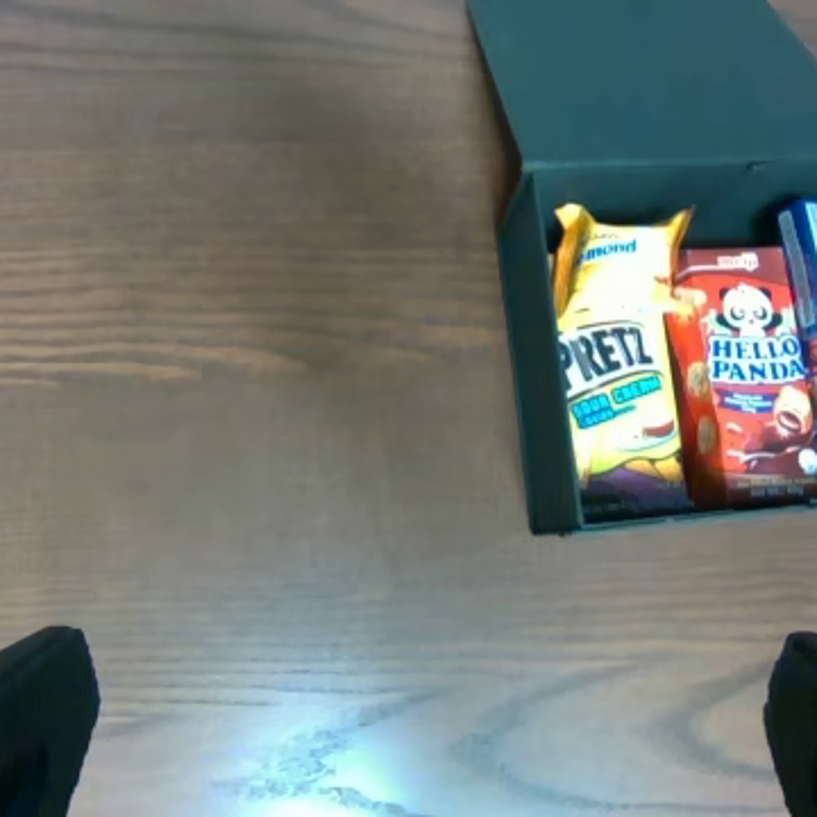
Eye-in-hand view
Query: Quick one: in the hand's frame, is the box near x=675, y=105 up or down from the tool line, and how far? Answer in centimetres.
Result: Move 4.4 cm up.
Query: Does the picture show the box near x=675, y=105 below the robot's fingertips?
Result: No.
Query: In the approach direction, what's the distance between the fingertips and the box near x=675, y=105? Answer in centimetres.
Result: Estimated 36.7 cm.
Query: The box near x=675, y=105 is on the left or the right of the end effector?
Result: Easy: right.
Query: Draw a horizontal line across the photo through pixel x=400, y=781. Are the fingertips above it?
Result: Yes.
